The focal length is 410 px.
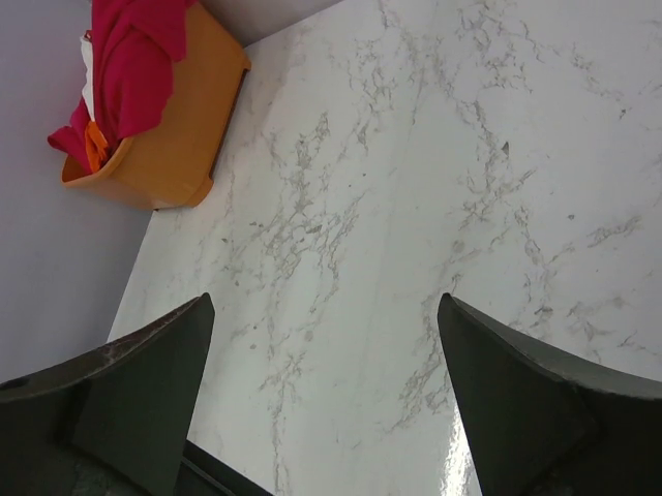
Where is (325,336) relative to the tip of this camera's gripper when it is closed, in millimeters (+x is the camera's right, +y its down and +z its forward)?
(-2, 76, 299)

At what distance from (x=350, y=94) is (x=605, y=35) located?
0.298 m

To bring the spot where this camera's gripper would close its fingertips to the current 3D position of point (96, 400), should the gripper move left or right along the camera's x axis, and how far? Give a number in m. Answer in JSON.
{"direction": "left", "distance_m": 0.042}

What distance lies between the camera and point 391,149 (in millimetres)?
479

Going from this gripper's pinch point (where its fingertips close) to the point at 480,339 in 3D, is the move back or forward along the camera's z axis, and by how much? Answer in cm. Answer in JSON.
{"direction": "back", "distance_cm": 4.0}

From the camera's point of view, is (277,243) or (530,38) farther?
(277,243)

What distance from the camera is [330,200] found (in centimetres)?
51.3

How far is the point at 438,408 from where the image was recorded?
0.345m

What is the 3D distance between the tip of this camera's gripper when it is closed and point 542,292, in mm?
248

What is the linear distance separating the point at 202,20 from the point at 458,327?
2.328 ft

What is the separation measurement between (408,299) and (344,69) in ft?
1.208

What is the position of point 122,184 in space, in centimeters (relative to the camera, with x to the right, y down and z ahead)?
(-31.8, -9.9, 61.9)

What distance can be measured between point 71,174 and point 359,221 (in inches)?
23.22

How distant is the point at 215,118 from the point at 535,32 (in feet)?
1.662

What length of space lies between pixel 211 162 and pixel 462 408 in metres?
0.666

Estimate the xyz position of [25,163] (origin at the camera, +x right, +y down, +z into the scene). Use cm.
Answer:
(-54.3, -15.2, 71.5)

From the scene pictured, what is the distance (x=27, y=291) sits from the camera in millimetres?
723

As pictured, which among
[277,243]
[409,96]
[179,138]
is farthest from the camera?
[179,138]

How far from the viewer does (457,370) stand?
0.129 m

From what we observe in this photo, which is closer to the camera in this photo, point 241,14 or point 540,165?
point 540,165

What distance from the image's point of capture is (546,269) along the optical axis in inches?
12.92

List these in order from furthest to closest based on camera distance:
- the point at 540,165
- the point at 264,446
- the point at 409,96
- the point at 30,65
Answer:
the point at 30,65 > the point at 409,96 > the point at 264,446 > the point at 540,165

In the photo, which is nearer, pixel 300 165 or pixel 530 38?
pixel 530 38

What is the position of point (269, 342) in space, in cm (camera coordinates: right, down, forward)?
(-7.3, 11.5, 49.8)

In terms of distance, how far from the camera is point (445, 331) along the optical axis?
0.144 metres

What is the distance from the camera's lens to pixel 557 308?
0.314 metres

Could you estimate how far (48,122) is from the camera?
738 millimetres
